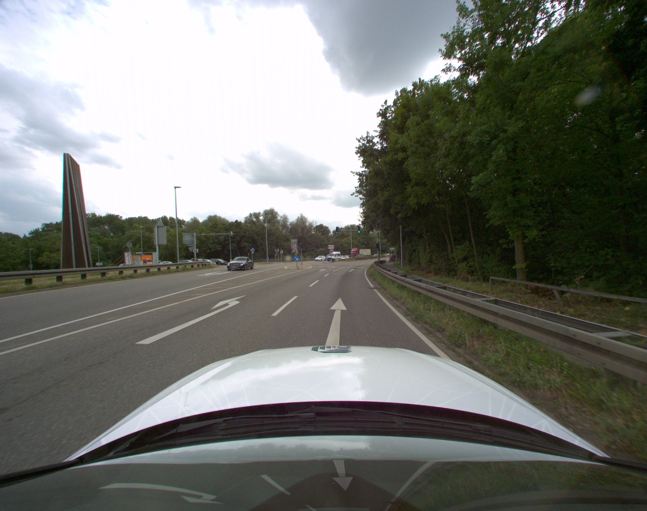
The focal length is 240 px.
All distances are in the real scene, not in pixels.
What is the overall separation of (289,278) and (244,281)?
3384mm

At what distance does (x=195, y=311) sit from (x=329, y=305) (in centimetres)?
373

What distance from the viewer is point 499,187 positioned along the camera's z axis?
26.5 ft

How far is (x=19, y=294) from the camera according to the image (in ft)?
30.0

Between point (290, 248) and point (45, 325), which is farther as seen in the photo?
point (290, 248)

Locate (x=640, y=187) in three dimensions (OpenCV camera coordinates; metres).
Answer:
(8.98, -1.89, 6.96)

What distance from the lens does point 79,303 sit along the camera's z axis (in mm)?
7629

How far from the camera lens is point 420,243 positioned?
64.4ft

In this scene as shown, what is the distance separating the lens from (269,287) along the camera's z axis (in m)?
11.8

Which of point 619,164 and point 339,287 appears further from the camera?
point 339,287

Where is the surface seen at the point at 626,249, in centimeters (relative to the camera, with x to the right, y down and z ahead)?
(921, -14, 747)

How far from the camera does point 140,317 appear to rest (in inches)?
229

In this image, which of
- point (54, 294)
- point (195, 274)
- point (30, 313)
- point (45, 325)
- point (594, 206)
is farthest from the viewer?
point (195, 274)

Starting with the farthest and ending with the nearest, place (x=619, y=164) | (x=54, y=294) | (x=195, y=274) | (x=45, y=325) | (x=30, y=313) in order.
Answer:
(x=195, y=274) > (x=54, y=294) > (x=619, y=164) > (x=30, y=313) > (x=45, y=325)

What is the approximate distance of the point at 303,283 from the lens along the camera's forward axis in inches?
539

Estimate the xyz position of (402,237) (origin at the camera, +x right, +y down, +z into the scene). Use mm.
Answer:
(9062, -1950, 29386)

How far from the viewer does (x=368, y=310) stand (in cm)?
669

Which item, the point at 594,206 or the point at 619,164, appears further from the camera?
the point at 594,206

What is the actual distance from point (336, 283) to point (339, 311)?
22.8 feet

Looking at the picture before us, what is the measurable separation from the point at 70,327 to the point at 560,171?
14.0 m

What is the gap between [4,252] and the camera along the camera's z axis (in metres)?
61.9

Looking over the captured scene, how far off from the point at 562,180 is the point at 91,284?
2097 cm

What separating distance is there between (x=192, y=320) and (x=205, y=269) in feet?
76.4
